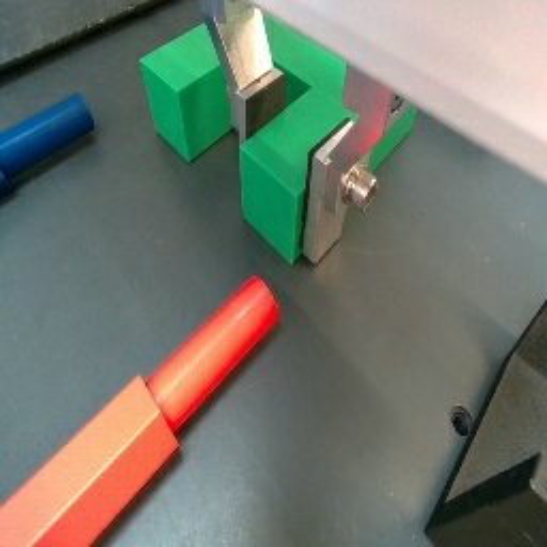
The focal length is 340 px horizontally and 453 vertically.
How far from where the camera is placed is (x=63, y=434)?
10.9 centimetres

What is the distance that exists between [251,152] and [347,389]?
0.079 meters

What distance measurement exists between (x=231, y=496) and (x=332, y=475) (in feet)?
0.103

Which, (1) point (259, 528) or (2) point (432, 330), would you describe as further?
(2) point (432, 330)

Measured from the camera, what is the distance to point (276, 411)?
0.371 feet

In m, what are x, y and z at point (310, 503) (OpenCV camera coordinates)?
(0.013, 0.052, 0.101)

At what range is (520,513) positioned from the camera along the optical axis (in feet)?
0.206

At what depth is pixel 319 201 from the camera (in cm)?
12.3

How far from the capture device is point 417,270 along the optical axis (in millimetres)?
141

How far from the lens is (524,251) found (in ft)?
0.481

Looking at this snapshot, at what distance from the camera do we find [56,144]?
164mm

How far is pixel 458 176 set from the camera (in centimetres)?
16.9

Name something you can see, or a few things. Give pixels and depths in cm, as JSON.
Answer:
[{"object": "blue bar", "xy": [43, 139], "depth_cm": 15.9}, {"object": "red bar", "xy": [172, 409], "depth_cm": 9.8}, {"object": "grey tabletop", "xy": [362, 366], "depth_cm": 12.1}]

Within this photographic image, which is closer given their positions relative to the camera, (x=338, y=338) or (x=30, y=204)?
(x=338, y=338)

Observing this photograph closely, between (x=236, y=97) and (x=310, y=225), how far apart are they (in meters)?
0.051

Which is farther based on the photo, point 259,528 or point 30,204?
point 30,204

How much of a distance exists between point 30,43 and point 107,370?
0.181m

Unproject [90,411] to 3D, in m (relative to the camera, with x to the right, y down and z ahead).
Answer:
(-0.060, 0.035, 0.113)
